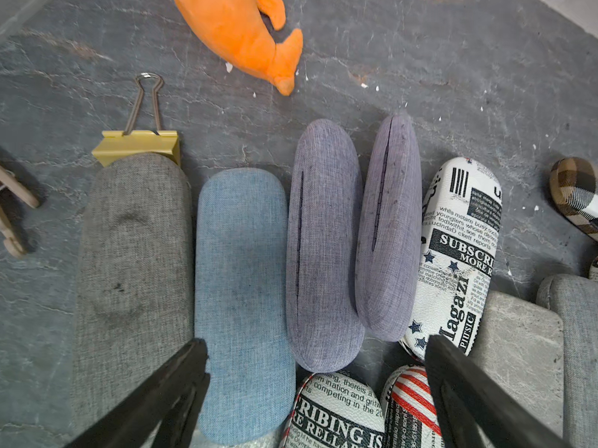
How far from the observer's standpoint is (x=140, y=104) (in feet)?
0.714

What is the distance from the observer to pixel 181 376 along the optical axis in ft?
0.272

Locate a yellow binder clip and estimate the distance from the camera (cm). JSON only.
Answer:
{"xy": [140, 141], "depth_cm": 19.8}

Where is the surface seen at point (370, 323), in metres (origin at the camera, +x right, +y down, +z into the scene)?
(0.042, 0.054, 0.146)

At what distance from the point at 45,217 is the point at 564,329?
0.401 meters

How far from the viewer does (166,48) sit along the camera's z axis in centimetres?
23.1

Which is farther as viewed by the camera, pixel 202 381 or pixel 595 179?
pixel 595 179

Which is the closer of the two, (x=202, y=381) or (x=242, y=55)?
(x=202, y=381)

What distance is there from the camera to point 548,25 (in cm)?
31.0

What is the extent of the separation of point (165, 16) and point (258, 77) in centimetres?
10.5

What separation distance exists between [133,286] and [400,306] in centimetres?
15.7

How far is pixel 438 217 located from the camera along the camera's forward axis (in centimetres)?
19.3

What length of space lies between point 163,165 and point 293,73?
0.137m

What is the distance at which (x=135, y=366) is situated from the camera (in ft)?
0.491

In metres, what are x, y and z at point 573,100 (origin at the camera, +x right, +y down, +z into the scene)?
(0.348, -0.146, 0.286)

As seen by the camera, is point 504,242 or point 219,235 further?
point 504,242

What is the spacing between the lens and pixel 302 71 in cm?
24.5

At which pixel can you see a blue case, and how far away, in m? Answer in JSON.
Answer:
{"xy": [242, 290], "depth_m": 0.161}

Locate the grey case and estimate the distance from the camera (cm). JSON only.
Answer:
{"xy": [133, 271], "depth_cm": 16.0}

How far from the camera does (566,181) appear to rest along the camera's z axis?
22.3cm

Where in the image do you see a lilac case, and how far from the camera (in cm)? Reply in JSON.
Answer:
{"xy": [321, 248], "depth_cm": 15.3}
